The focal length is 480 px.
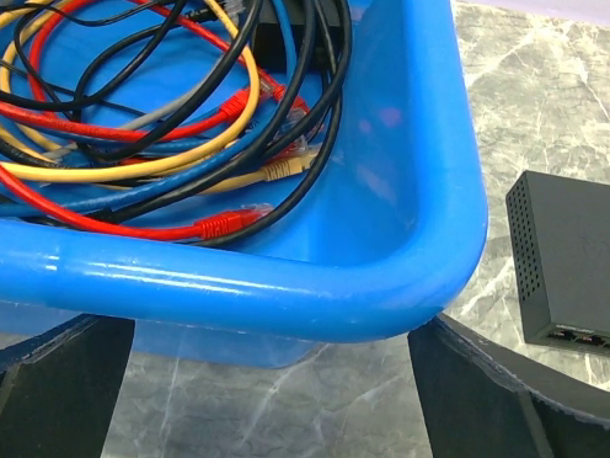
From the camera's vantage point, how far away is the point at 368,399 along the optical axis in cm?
22.0

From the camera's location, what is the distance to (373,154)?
0.21 m

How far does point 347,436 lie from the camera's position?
0.687 feet

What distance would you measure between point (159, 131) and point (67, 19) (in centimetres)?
17.9

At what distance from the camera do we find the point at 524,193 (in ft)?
0.92

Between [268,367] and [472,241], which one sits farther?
[268,367]

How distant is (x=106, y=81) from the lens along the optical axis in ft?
1.04

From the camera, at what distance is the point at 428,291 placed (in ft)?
0.39

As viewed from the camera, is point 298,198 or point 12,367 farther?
point 298,198

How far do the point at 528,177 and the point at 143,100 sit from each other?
24.1 centimetres

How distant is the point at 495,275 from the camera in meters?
0.27

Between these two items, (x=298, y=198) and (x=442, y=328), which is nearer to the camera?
(x=442, y=328)

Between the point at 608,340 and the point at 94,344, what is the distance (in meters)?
0.23

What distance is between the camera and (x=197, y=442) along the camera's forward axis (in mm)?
199

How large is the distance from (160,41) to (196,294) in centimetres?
26.3

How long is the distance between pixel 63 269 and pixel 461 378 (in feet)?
0.31

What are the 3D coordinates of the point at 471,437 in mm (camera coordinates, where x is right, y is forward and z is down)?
(35, 98, 43)

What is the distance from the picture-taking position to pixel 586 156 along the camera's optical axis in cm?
33.9

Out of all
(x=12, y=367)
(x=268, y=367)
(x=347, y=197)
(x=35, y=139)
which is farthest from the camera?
(x=35, y=139)

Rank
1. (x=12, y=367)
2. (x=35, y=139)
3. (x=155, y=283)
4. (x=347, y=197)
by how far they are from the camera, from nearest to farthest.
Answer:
(x=12, y=367), (x=155, y=283), (x=347, y=197), (x=35, y=139)

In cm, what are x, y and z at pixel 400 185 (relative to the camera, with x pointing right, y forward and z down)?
(3.1, 16.2, -1.4)

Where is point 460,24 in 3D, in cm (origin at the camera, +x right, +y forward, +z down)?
(13.1, 41.8, -17.3)

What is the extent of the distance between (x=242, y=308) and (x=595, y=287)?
0.21 m
